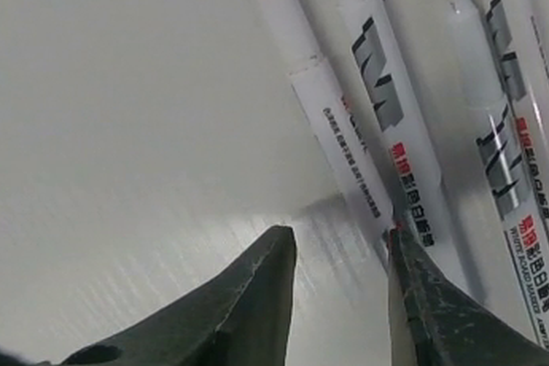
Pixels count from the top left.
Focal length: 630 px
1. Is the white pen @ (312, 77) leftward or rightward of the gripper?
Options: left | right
left
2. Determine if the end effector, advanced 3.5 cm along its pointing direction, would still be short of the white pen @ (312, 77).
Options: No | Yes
No
